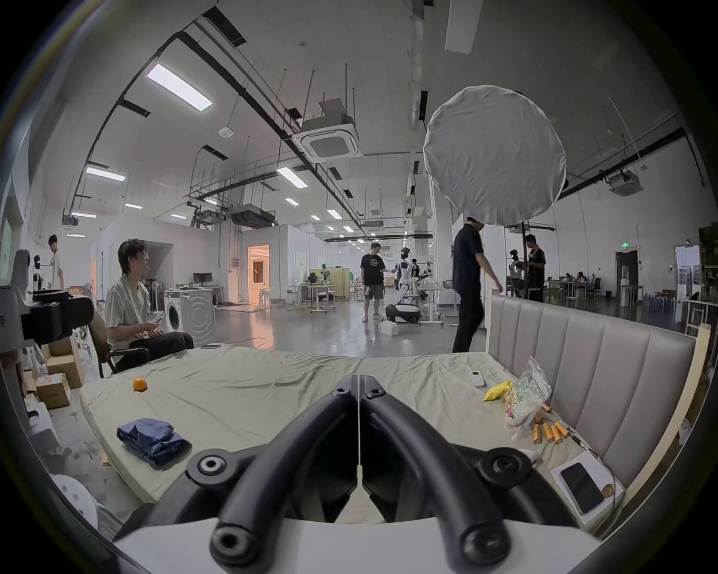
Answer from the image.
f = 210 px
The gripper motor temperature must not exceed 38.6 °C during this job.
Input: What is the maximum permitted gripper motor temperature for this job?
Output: 38.6 °C
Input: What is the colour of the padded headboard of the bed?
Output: The padded headboard is grey.
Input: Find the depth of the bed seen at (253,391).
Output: 0.77 m.
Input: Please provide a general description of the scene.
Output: The photo shows a large indoor workspace with a bed in the foreground, on which a folded garment and several small items are lying. A dark gripper extends over the bed from the bottom edge of the view. People, equipment and furniture are visible across the room, beneath a high ceiling with suspended lights.
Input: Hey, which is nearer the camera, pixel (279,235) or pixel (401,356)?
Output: Pixel (401,356).
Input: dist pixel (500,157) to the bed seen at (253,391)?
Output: 1.65 m.
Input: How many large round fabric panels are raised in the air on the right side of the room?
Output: One panel.
